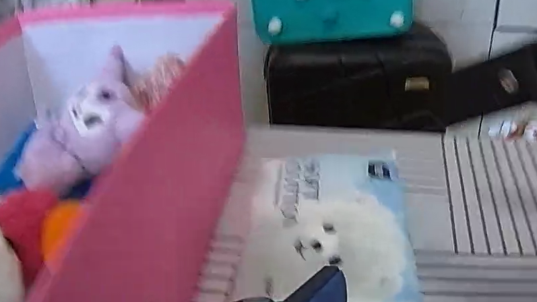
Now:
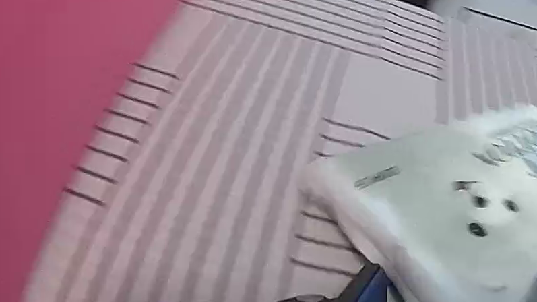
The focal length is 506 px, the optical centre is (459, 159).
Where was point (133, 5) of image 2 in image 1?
[200, 196]
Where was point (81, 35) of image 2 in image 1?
[174, 229]
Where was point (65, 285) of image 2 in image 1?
out of view
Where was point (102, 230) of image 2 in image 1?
out of view
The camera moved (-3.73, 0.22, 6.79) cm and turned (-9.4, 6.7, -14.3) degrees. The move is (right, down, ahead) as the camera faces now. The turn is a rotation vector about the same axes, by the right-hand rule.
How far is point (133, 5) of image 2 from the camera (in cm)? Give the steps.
Same point in image 1: (200, 196)
Lens distortion: too large to triangulate
Depth by eye ~ 16.2 cm
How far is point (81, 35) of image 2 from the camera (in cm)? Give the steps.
Same point in image 1: (174, 229)
Lens distortion: too large to triangulate
Depth by eye ~ 12.2 cm
